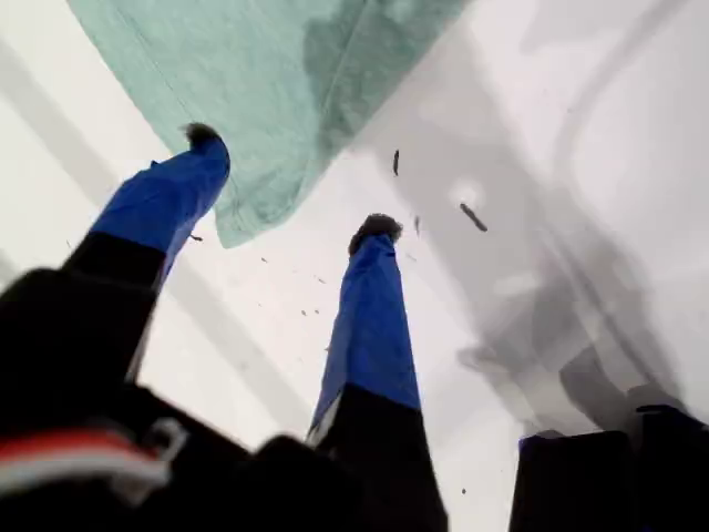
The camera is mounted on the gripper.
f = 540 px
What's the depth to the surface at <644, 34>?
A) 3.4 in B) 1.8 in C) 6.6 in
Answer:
C)
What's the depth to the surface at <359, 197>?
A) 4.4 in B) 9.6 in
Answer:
B)
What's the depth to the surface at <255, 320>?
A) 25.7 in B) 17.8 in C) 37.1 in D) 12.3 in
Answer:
D)
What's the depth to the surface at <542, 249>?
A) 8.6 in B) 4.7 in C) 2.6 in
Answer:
A)
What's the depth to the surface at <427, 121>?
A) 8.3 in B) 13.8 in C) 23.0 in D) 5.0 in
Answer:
A)
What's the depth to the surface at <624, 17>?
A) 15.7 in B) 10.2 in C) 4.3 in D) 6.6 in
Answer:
D)
